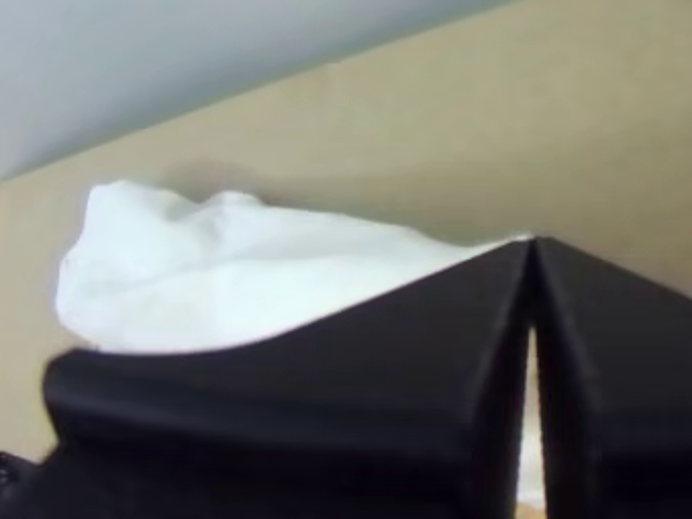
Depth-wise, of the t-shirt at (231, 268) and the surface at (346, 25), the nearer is the t-shirt at (231, 268).
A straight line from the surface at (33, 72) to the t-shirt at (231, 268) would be 368 mm long.
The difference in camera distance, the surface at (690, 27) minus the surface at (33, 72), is -275 mm.
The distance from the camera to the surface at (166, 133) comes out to 640 mm.
